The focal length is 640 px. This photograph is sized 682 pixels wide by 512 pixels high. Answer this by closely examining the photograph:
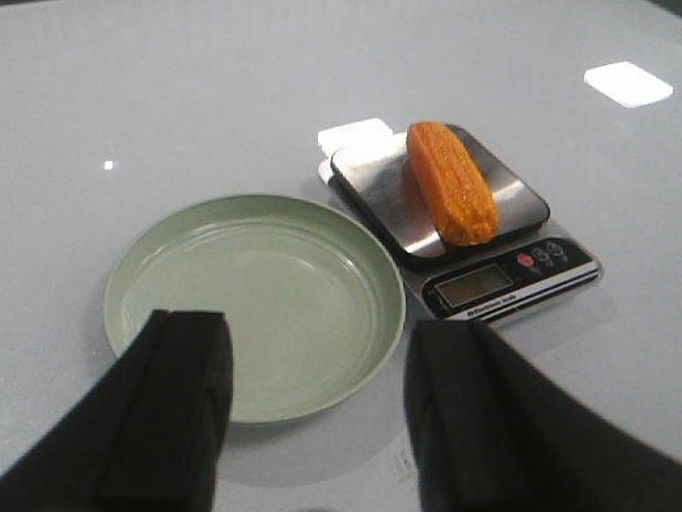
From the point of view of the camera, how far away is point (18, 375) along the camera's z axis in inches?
15.91

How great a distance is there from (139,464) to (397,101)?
0.633m

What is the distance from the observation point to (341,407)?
408 mm

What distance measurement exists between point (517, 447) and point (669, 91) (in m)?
0.773

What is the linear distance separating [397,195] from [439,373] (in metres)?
0.405

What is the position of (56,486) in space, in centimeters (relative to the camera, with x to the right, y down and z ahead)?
(-3.2, 2.6, 7.5)

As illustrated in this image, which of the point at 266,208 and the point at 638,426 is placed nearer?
the point at 638,426

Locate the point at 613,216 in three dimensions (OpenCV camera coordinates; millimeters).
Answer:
(237, -35, 569)

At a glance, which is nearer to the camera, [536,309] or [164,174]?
[536,309]

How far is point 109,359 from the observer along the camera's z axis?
1.367 feet

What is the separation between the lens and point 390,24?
2.654ft

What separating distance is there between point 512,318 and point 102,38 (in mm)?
561

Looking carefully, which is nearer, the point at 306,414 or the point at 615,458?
the point at 615,458

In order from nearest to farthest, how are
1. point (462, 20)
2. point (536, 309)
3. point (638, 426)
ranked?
point (638, 426), point (536, 309), point (462, 20)

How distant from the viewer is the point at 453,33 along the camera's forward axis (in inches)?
31.69

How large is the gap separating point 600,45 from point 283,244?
552 millimetres

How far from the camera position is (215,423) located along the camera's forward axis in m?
0.099

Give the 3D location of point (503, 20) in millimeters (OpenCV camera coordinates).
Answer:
(215, -313, 842)

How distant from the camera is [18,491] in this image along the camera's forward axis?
2.88 inches

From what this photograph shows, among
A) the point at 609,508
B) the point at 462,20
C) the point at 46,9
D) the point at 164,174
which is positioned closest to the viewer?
the point at 609,508

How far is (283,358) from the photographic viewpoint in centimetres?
42.1

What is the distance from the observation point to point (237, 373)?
40.9cm
